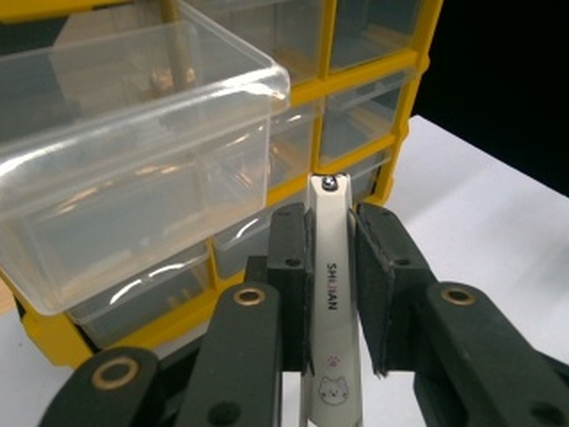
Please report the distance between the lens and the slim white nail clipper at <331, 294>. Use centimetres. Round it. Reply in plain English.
The slim white nail clipper at <331, 294> is at a depth of 9 cm.

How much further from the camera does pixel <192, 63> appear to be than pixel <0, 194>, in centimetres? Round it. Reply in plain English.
The depth gap between pixel <0, 194> and the farther pixel <192, 63> is 10 cm.

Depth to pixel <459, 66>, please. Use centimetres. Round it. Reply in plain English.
Pixel <459, 66> has a depth from the camera of 106 cm.

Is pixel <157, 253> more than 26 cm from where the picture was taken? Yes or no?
no

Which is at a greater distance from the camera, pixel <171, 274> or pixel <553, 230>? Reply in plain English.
Between pixel <171, 274> and pixel <553, 230>, the more distant from the lens is pixel <553, 230>.

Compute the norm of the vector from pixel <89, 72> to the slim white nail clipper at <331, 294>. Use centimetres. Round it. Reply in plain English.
The actual distance between pixel <89, 72> and the slim white nail clipper at <331, 294> is close to 15 cm.

